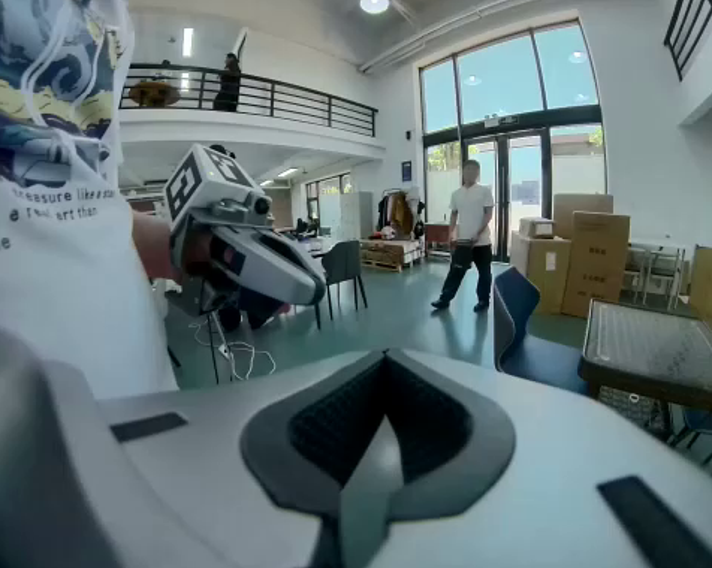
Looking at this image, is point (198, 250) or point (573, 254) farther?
point (573, 254)

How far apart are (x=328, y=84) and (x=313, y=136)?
4.830 feet

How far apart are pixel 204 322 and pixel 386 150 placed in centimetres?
500.8

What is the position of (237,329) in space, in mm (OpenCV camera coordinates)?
(-1246, 496, 2311)

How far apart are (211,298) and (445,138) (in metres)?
5.148

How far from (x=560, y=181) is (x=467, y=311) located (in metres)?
2.898

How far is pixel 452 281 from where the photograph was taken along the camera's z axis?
2310 millimetres

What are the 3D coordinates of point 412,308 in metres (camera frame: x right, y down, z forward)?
(0.627, 0.289, 2.523)

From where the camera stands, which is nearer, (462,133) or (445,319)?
(445,319)

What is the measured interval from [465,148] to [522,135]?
1.157 metres

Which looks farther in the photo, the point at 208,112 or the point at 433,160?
the point at 433,160

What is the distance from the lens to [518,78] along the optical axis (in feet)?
7.803

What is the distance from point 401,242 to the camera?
158.07 inches

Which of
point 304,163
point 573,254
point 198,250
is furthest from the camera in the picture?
point 304,163

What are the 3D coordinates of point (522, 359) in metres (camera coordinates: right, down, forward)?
(0.761, 0.383, 0.885)

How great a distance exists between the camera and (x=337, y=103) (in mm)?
4114

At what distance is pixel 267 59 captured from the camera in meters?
3.024

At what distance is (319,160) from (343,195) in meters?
1.138

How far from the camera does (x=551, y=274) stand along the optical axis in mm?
1796

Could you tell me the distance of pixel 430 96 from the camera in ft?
12.489

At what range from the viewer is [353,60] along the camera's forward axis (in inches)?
151.41

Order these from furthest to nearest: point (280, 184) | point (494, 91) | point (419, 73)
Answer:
point (280, 184) → point (419, 73) → point (494, 91)

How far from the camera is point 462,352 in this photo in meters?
1.691
